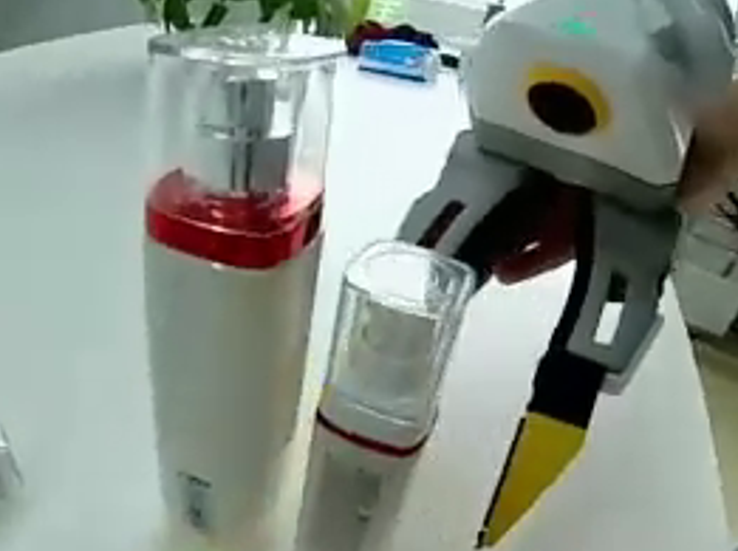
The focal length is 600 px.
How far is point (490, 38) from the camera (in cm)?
15.8
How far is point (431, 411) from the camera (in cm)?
14.4
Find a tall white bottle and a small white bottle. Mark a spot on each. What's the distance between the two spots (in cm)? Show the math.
Tall white bottle: at (241, 97), depth ≈ 11.7 cm
Small white bottle: at (405, 295), depth ≈ 12.6 cm
Offset across the image ≈ 5.4 cm
Depth offset = 12.6 − 11.7 = 0.9 cm
Straight-line distance = √(offset across the image² + depth offset²) = √(5.4² + 0.9²) = 5.5 cm
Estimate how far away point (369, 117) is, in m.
0.71
